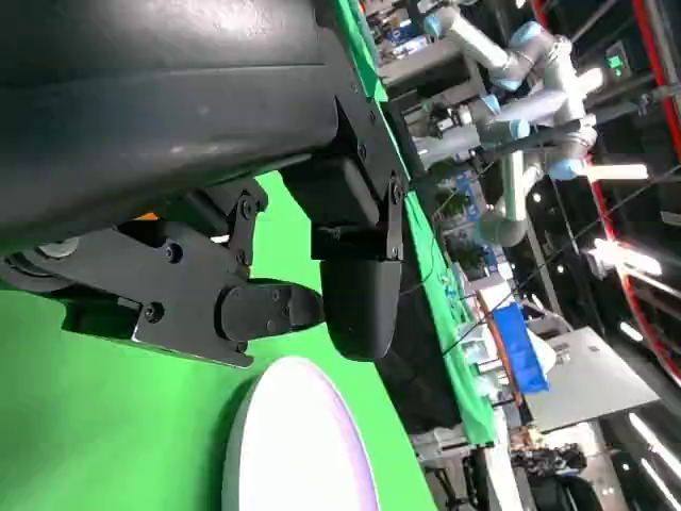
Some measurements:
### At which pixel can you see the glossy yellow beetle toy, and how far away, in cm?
glossy yellow beetle toy not visible

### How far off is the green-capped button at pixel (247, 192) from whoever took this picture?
no green-capped button in this image

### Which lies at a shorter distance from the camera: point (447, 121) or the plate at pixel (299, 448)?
the plate at pixel (299, 448)

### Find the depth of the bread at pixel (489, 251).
no bread in this image

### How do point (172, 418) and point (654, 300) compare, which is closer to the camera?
point (172, 418)

